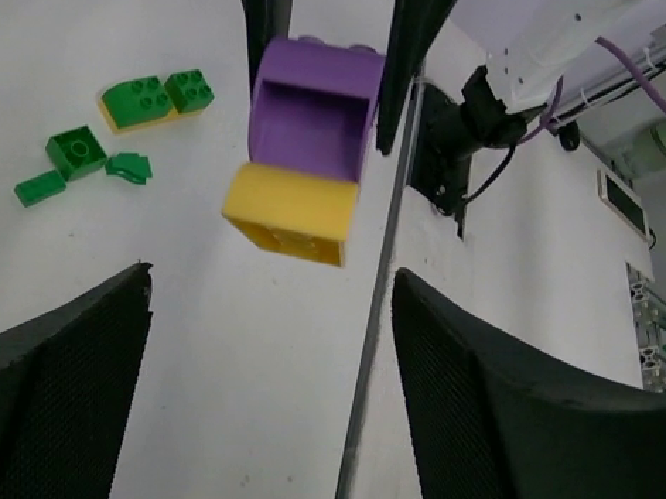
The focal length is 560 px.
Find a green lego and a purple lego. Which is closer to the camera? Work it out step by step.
Green lego: pixel (77, 154), depth ~ 41.2 cm
Purple lego: pixel (316, 88), depth ~ 14.2 cm
Comparison: 14.2 < 41.2
Answer: purple lego
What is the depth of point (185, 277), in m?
0.45
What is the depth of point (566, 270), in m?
0.82
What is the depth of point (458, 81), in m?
0.84
